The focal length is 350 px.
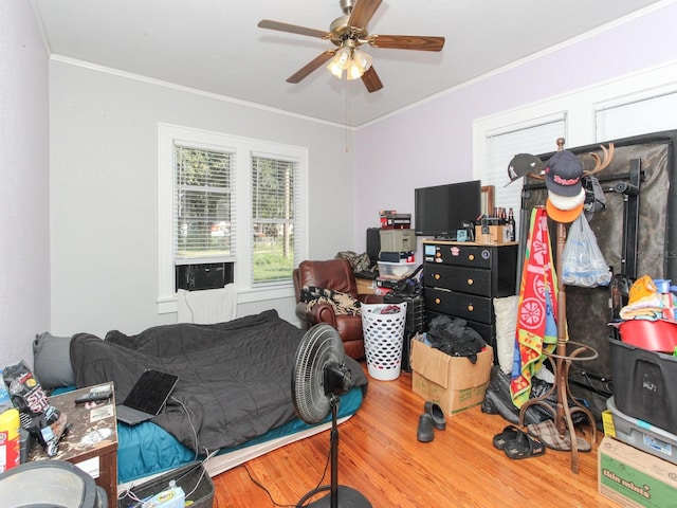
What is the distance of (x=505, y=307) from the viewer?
8.48 feet

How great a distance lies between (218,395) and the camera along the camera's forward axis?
2.10 m

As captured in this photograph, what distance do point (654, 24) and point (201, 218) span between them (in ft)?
12.8

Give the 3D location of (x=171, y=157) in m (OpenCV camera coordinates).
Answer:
(-1.64, -0.96, 3.46)

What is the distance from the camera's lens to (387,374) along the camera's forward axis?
10.1ft

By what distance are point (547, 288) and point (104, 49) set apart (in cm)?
375

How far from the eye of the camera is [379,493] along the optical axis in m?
1.76

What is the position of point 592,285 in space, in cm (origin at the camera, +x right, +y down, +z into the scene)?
(152, 19, 209)

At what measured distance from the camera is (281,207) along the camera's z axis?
14.0 feet

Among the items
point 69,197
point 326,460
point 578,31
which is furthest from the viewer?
point 69,197

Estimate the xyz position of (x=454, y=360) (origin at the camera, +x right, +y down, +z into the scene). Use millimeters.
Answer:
(819, 751, 2475)

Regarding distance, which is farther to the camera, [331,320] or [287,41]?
[331,320]

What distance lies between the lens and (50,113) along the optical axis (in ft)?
9.37

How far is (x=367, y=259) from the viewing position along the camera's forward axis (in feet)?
14.2

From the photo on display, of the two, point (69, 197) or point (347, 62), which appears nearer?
point (347, 62)

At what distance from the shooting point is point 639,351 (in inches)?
65.9

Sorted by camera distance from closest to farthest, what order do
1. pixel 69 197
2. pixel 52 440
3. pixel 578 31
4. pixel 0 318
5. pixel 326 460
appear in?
pixel 52 440 < pixel 0 318 < pixel 326 460 < pixel 578 31 < pixel 69 197

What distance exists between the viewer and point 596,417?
7.48 feet

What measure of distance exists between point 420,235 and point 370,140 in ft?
5.32

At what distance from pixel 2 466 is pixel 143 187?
2.83m

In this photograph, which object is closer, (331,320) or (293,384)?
(293,384)

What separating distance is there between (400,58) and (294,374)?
8.78ft

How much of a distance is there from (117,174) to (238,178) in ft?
3.72
